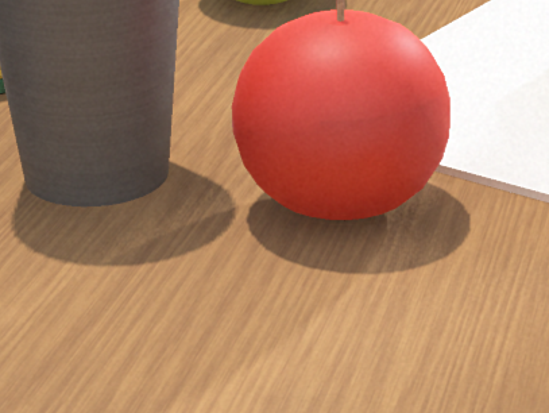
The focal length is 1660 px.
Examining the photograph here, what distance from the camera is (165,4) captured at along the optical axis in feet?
1.69

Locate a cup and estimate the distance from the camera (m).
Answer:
[85,22], 0.501 m

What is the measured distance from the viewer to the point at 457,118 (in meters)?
0.59

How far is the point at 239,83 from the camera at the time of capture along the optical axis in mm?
510

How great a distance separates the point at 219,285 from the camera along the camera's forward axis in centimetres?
48.8

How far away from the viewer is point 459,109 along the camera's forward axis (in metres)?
0.59

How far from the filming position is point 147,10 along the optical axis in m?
0.51

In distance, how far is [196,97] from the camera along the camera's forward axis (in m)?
0.62

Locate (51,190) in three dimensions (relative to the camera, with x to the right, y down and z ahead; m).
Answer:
(-0.072, -0.005, 0.537)

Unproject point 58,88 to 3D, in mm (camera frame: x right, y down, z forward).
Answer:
(-67, -37, 514)

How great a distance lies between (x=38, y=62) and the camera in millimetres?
511
